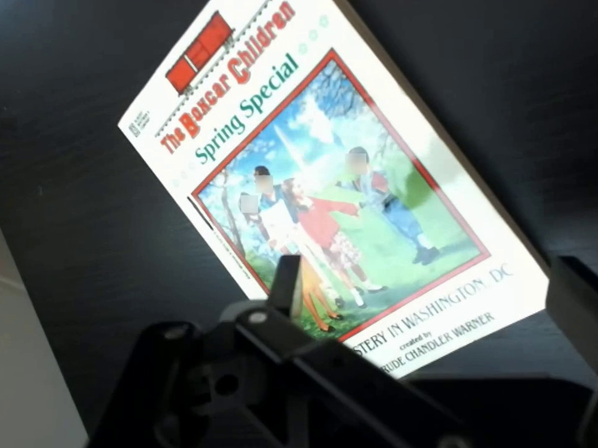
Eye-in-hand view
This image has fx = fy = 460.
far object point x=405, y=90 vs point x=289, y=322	Point x=405, y=90
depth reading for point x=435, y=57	18 centimeters
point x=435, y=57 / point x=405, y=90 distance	2 centimeters
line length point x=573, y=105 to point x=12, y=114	31 centimeters
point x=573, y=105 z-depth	17 centimeters
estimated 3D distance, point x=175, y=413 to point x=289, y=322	4 centimeters
